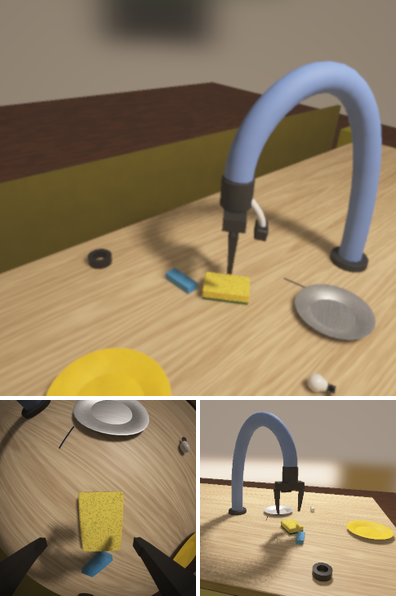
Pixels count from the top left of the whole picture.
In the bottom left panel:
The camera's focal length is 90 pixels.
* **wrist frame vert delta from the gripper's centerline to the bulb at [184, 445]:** up 15.9 cm
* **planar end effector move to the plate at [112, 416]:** right 3.9 cm, up 20.1 cm
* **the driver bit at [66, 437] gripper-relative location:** left 4.9 cm, up 14.9 cm, forward 7.6 cm
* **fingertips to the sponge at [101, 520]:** 5.2 cm
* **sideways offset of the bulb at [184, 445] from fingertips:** right 21.0 cm
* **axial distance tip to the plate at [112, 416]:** 7.4 cm
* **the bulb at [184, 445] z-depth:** 12.0 cm
